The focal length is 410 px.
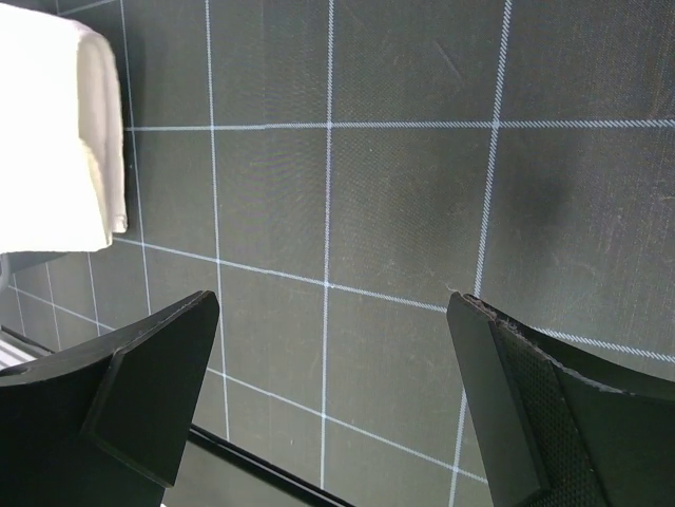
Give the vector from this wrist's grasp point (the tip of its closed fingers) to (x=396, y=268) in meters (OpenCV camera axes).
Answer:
(0.039, -0.008, 0.115)

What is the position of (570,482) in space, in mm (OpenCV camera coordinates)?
(42, 42, 75)

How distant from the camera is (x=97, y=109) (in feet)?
1.099

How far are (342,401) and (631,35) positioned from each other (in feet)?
0.905

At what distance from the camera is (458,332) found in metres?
0.149

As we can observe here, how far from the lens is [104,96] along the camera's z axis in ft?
1.117

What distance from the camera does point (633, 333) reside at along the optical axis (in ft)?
0.666

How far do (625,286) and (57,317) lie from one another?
24.08 inches

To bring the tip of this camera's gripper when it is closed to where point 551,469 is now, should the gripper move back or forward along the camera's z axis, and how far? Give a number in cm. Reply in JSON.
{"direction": "back", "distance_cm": 6.9}

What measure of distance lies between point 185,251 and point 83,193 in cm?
9.5

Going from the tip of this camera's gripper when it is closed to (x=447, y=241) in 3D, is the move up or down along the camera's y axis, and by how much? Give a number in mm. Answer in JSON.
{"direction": "up", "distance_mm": 25}

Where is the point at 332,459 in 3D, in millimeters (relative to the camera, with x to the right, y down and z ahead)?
(-5, 165, 328)

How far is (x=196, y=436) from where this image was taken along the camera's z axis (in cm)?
42.0

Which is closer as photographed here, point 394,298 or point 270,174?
point 394,298

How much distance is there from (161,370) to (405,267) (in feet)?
0.590

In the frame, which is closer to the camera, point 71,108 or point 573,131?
point 573,131

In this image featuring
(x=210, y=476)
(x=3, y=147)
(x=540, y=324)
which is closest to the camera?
(x=540, y=324)

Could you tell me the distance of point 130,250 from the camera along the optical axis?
416 millimetres

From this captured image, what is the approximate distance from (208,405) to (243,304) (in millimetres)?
126

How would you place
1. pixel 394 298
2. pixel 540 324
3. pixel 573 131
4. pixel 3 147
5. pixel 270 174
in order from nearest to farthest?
pixel 573 131 → pixel 540 324 → pixel 394 298 → pixel 270 174 → pixel 3 147

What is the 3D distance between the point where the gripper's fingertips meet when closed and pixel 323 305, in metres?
0.153

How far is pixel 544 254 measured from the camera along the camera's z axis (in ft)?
0.711

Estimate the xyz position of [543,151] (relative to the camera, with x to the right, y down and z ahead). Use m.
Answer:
(0.104, -0.051, 0.208)

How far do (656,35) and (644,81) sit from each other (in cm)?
1.8

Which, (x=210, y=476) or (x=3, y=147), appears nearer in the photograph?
(x=3, y=147)

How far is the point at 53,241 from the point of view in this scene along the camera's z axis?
1.192ft

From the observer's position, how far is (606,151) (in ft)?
0.636
